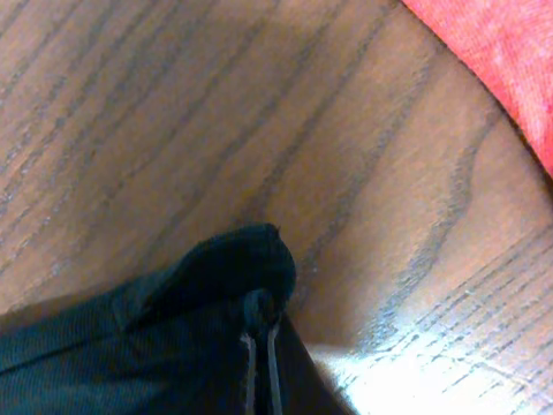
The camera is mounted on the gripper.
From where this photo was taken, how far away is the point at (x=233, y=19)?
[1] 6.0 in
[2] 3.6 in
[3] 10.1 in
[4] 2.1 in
[2] 3.6 in
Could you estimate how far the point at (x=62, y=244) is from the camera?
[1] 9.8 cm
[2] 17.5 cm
[1] 9.8 cm
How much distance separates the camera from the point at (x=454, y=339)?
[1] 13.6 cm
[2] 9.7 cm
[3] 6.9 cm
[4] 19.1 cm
[2] 9.7 cm
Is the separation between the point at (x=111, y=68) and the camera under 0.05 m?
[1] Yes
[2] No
[2] No
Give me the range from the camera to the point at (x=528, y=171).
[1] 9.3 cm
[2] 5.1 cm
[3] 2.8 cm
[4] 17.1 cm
[1] 9.3 cm
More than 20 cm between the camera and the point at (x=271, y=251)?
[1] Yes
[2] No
[2] No
